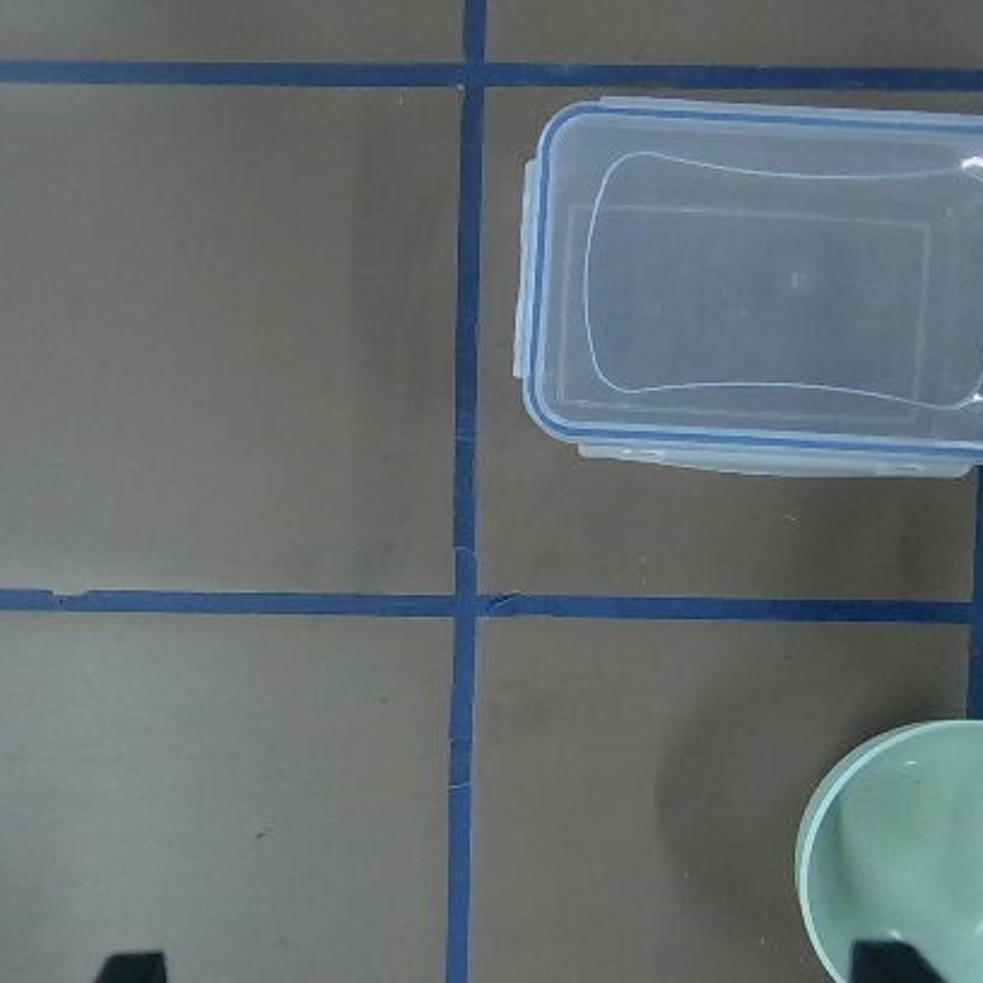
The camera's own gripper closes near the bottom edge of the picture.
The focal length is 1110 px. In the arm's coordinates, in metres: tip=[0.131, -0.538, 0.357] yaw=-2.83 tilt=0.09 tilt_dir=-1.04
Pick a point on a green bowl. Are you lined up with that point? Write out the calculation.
Green bowl: at (957, 839)
Spot straight below the gripper: (464, 690)
Gap right in the image ≈ 0.228 m
Gap up in the image ≈ -0.072 m
Image right, in the arm's axes = (cos(yaw), sin(yaw)) = (cos(-2.83), sin(-2.83)) = (-0.952, -0.307)
Image up, in the arm's axes = (-sin(yaw), cos(yaw)) = (0.307, -0.952)
Move = gap right · image right + gap up · image up = 0.228 · (-0.952, -0.307) + (-0.072) · (0.307, -0.952) = (-0.239, -0.001) m
New position = tip + move = (0.131, -0.538) + (-0.239, -0.001) = (-0.108, -0.539) m
Length of the move = √((-0.239)² + (-0.001)²) = 0.239 m
Lined up (within 0.02 m)? 0.239 ≥ 0.02, so no
